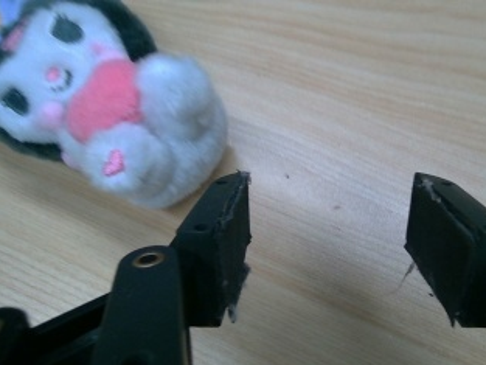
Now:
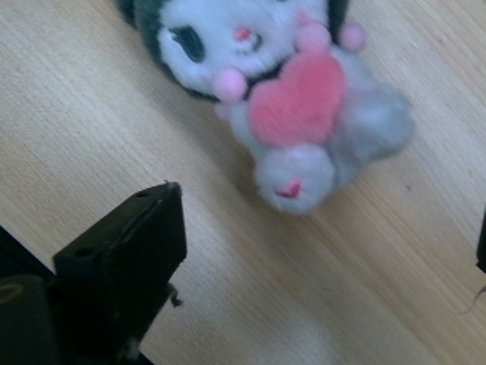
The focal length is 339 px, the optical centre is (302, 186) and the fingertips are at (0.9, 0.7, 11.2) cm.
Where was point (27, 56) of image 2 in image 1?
out of view
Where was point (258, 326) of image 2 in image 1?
out of view
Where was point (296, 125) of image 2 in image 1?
[98, 104]
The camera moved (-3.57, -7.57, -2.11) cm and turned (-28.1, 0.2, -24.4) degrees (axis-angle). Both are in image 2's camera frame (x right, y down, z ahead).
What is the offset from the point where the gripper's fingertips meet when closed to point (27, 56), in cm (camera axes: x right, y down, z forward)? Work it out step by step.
Same point in image 1: out of view, so can't triangulate
Depth ≈ 13.5 cm
Right of the camera ≈ -11.1 cm
Down from the camera ≈ -5.2 cm
Offset = (right, down, depth) - fingertips = (-11.1, -5.2, 13.5) - (0.9, 0.7, 11.2) = (-12.0, -5.9, 2.3) cm
Between the fingers? no
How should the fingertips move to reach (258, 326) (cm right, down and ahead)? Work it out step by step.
Same point in image 1: out of view, so can't triangulate
Depth ≈ 14.9 cm
Right of the camera = (x - centre x) * depth / focal length = (258 - 302) * 14.9 / 339 = -1.9 cm
Down from the camera = (y - centre y) * depth / focal length = (326 - 186) * 14.9 / 339 = 6.2 cm
Offset = (right, down, depth) - fingertips = (-1.9, 6.2, 14.9) - (0.9, 0.7, 11.2) = (-2.8, 5.5, 3.7) cm
Between the fingers? no
